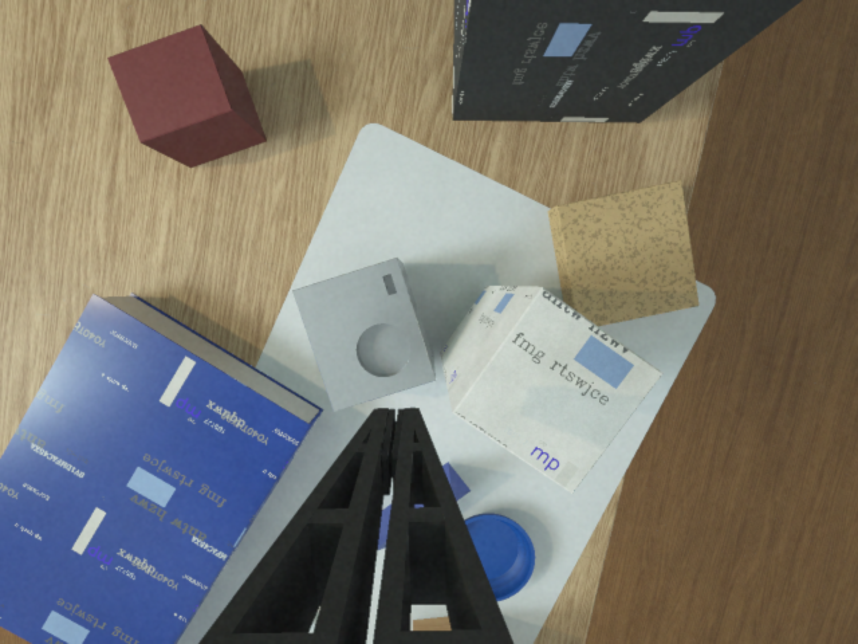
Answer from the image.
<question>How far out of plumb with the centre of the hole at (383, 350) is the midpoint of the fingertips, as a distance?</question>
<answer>1.7cm</answer>
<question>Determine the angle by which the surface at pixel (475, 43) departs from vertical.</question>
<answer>0 degrees</answer>
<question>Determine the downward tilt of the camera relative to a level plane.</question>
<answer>85 degrees</answer>
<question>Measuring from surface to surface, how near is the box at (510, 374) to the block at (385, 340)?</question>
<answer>0.6cm</answer>
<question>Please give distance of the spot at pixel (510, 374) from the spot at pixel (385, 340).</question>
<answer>11.0cm</answer>
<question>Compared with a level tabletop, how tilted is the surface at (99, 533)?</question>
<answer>0 degrees</answer>
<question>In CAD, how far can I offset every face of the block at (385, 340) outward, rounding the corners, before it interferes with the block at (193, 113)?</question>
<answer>11.3cm</answer>
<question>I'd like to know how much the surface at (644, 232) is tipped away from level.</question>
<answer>0 degrees</answer>
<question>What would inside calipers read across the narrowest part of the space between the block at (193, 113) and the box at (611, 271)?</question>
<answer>21.1cm</answer>
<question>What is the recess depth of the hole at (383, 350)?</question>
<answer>0.9cm</answer>
